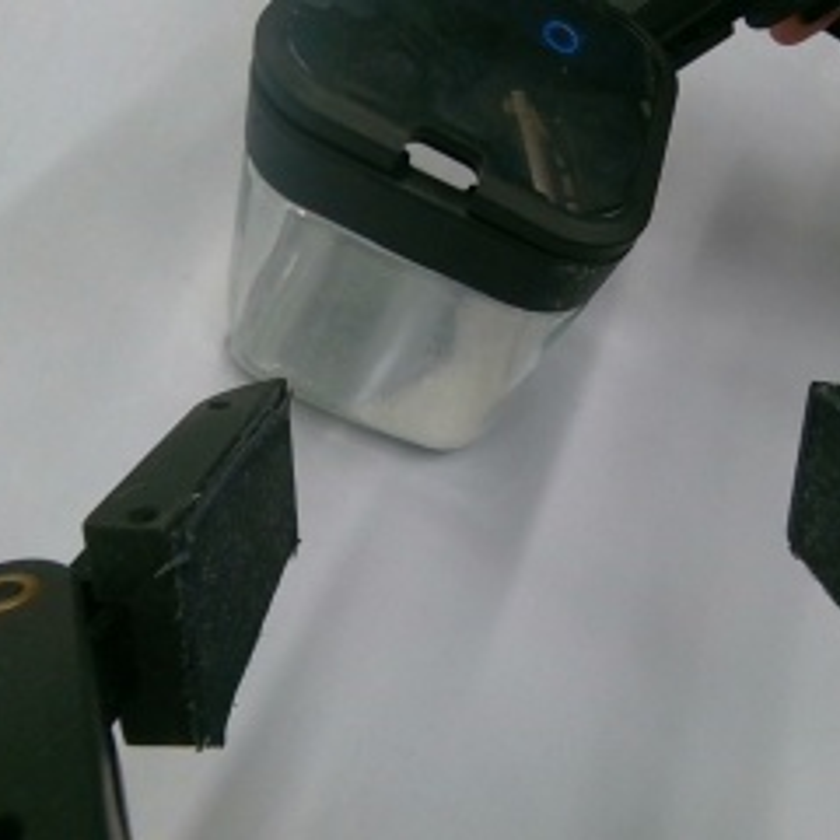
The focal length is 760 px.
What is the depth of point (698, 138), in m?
0.300
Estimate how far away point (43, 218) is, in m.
0.190
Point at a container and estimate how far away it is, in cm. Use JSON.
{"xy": [397, 334], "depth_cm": 15.6}
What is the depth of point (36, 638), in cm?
6.0
